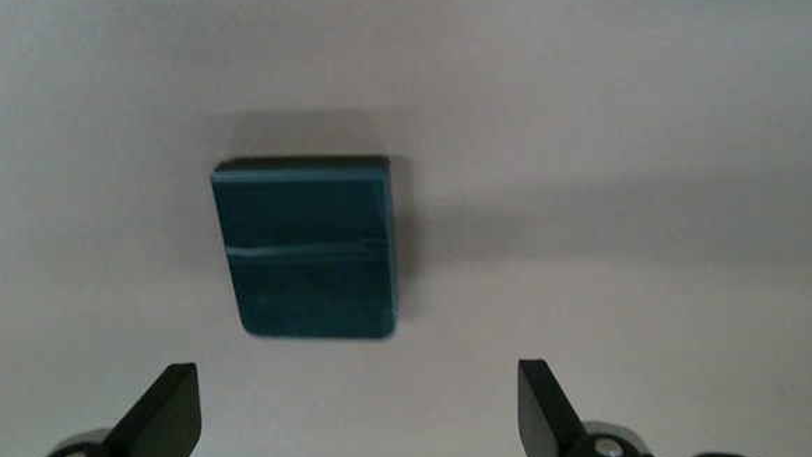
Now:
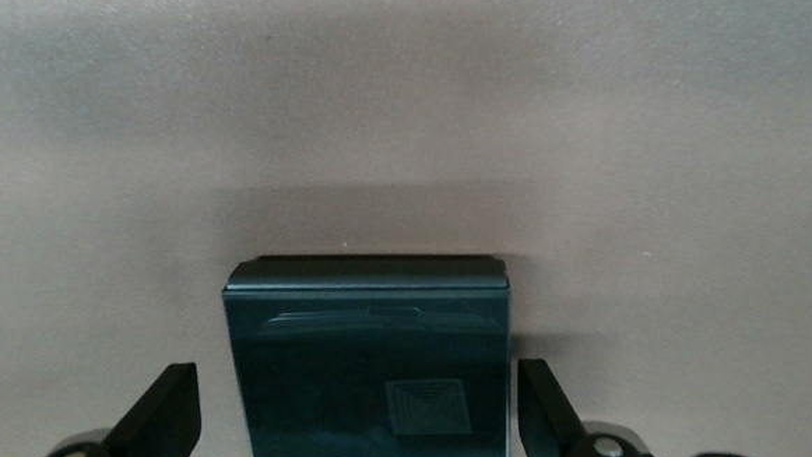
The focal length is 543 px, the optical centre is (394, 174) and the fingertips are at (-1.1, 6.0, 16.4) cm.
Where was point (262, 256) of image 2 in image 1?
[234, 158]
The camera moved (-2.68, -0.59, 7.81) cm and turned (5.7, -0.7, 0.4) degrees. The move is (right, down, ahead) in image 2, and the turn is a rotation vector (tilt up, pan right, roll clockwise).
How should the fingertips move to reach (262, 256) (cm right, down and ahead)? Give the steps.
Match in image 1: (234, 158)
Lens distortion: small
Without the rotation = (234, 158) rotated by (-5.7, 0.7, -0.4) degrees = (241, 213)
Shift in y = 213 - 256 = -43 px
Pixels from centre = 213 - 174 = 39 px
Depth = (focal length * move down - pixels from centre * move ahead) / shift = (543 * (-0.59) - 39 * 7.81) / (-43) = (-320.37 - 304.59) / (-43) = -624.96 / (-43) = 14.5 cm
Right of the camera = (x - centre x) * depth / focal length = (262 - 394) * 14.5 / 543 = -3.5 cm
Down from the camera = (y - centre y) * depth / focal length = (256 - 174) * 14.5 / 543 = 2.2 cm
From the fingertips = (right, down, depth) - fingertips = (-3.5, 2.2, 14.5) - (-1.1, 6.0, 16.4) = (-2.4, -3.8, -1.9) cm
Is that point where the fingertips would close? no
